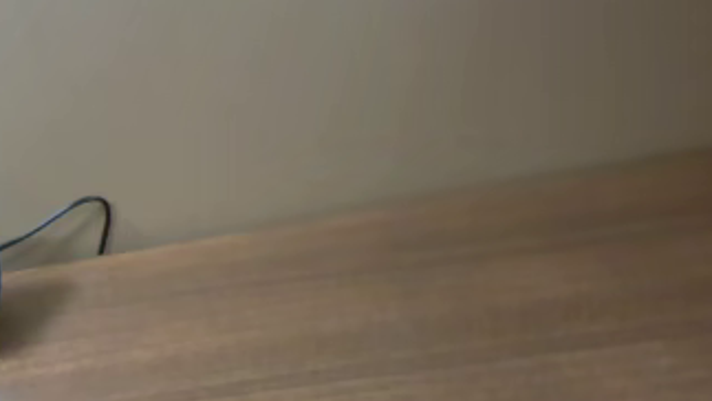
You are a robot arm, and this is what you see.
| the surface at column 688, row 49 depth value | 64.7 centimeters. |
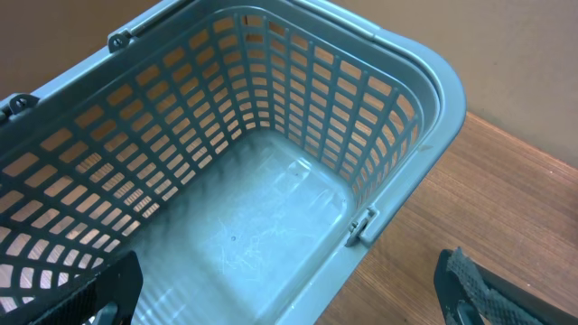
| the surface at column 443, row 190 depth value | 48.6 centimeters. |
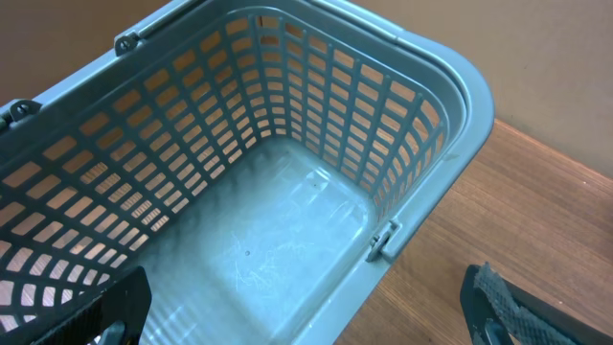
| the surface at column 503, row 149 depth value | 52.7 centimeters. |
